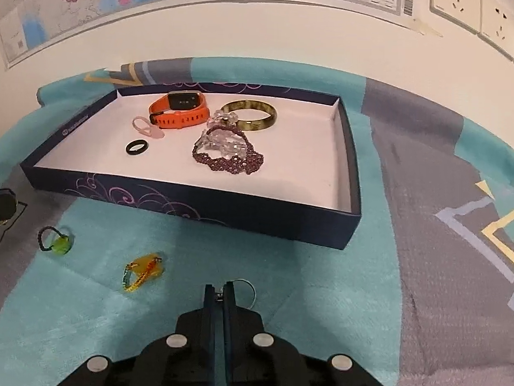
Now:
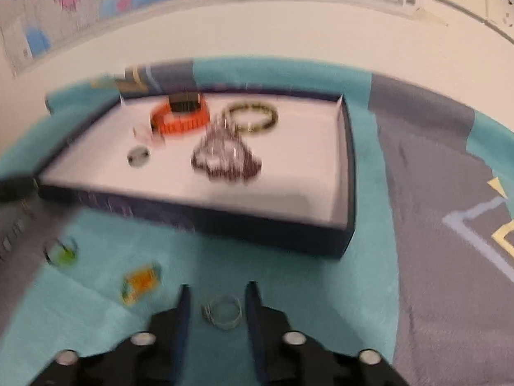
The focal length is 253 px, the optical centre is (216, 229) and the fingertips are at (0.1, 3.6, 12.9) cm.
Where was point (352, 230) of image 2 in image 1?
[358, 215]
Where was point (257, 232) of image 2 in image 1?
[263, 218]
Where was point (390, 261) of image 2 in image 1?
[390, 251]
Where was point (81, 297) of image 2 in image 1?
[77, 287]
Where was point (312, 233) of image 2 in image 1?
[316, 221]
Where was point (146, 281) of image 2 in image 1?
[150, 271]
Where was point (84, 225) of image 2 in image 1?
[81, 213]
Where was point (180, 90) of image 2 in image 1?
[178, 87]
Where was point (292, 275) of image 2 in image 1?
[298, 261]
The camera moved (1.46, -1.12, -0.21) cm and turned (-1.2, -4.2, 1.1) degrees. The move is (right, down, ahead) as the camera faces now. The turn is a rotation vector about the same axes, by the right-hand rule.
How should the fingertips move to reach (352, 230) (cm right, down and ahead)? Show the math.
Same point in image 1: (358, 215)
Lens distortion: too large to triangulate
Estimated depth ~ 11.5 cm
Right of the camera ~ 6.9 cm
Down from the camera ~ 0.1 cm
From the fingertips = (right, down, depth) - fingertips = (6.9, 0.1, 11.5) - (0.1, 3.6, 12.9) = (6.8, -3.5, -1.4) cm
Would closing now pinch that exact spot? no
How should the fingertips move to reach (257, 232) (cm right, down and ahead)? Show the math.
Same point in image 1: (263, 218)
Lens distortion: small
Without the rotation = (263, 218) rotated by (1.2, 4.2, -1.1) degrees = (282, 211)
Disparity in x = 282 - 257 = 25 px
Pixels from centre = 282 - 216 = 66 px
Depth = (focal length * move right - pixels from centre * move ahead) / disparity = (253 * 1.46 - 66 * (-0.21)) / 25 = (369.38 - (-13.86)) / 25 = 383.24 / 25 = 15.3 cm
Right of the camera = (x - centre x) * depth / focal length = (257 - 216) * 15.3 / 253 = 2.5 cm
Down from the camera = (y - centre y) * depth / focal length = (232 - 229) * 15.3 / 253 = 0.2 cm
From the fingertips = (right, down, depth) - fingertips = (2.5, 0.2, 15.3) - (0.1, 3.6, 12.9) = (2.4, -3.4, 2.4) cm
Would closing now pinch that exact spot? no
